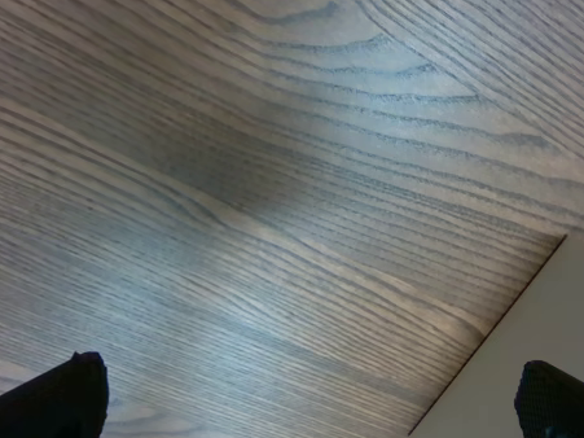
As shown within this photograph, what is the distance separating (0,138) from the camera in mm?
229

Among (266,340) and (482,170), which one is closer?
(482,170)

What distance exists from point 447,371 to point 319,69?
226 millimetres

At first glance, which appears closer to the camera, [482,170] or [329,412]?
[482,170]

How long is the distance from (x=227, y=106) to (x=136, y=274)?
11.5cm

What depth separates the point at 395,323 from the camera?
28.1cm

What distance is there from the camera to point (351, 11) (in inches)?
8.43

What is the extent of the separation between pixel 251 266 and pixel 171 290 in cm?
5.2

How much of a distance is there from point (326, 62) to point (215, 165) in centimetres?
8.2

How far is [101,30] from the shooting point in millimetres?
213

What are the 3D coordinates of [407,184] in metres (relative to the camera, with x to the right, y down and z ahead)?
(0.069, -0.020, 0.247)

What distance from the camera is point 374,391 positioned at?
301mm

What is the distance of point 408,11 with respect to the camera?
0.21 metres

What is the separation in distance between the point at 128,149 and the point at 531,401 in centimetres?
21.7

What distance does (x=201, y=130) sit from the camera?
0.23 meters

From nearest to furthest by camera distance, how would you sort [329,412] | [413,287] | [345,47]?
[345,47], [413,287], [329,412]

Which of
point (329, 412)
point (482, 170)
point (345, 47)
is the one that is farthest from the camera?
point (329, 412)

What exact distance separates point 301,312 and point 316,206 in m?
0.07

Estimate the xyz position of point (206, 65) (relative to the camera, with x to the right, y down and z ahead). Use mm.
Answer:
(-44, -79, 221)

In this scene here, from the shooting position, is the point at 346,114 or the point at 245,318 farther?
the point at 245,318

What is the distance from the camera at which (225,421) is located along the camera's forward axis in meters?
0.30

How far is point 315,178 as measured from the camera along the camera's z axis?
9.58 inches

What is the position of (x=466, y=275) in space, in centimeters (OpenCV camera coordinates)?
(11.5, 3.7, 27.1)
